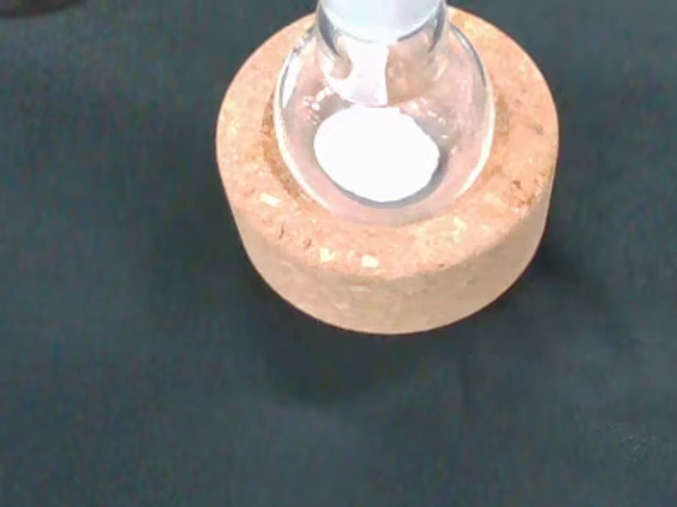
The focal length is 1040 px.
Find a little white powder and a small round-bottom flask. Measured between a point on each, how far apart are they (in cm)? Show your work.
Little white powder: pixel (377, 153), depth: about 22.9 cm
Small round-bottom flask: pixel (384, 105), depth: about 22.1 cm
Difference across the image: about 0.9 cm
Depth difference = 22.9 - 22.1 = 0.8 cm
Straight-line distance = sqrt(difference across the image^2 + depth difference^2) = sqrt(0.9^2 + 0.8^2) = 1.2 cm
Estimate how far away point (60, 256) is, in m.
0.261
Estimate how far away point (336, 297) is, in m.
0.238
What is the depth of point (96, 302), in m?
0.255
